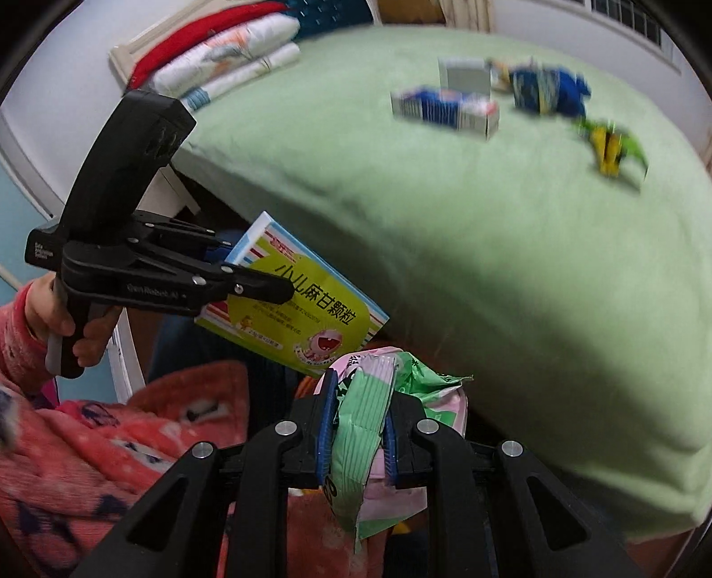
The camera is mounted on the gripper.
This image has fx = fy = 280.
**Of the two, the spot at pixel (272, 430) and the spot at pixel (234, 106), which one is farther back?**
spot at pixel (234, 106)

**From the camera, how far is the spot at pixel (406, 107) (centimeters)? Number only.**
26.9

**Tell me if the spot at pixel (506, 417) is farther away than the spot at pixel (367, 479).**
Yep.

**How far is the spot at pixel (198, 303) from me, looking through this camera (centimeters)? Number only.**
12.6

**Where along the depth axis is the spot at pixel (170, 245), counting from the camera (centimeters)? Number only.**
16.9

